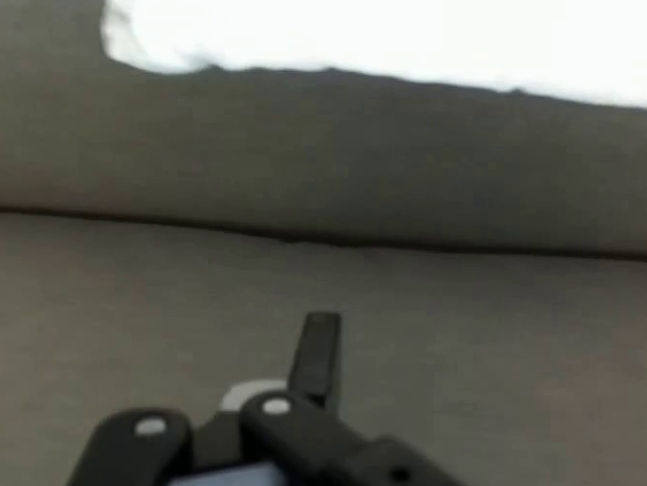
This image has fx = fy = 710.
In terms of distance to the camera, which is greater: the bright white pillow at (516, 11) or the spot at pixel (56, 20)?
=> Farther: the spot at pixel (56, 20)
